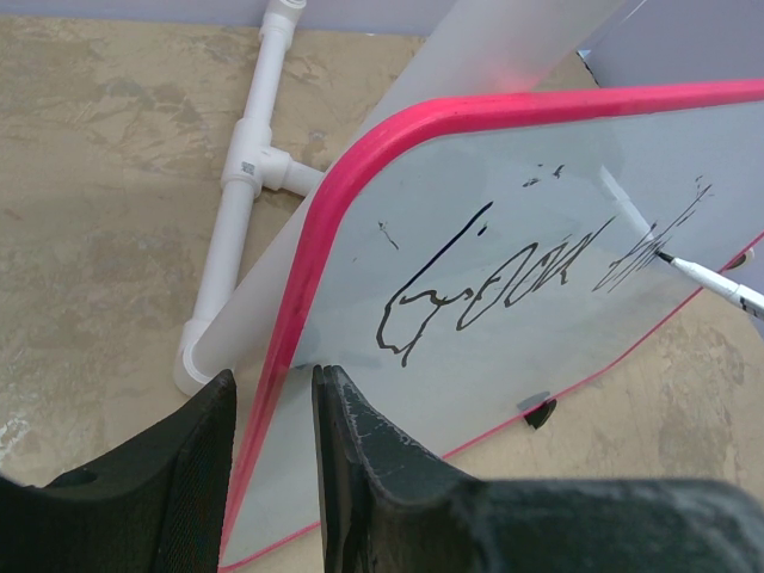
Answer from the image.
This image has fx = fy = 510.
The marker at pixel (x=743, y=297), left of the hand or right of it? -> Right, that's it.
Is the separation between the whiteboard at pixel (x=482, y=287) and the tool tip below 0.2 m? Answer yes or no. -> yes
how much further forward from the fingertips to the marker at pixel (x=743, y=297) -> 0.078 m from the fingertips.
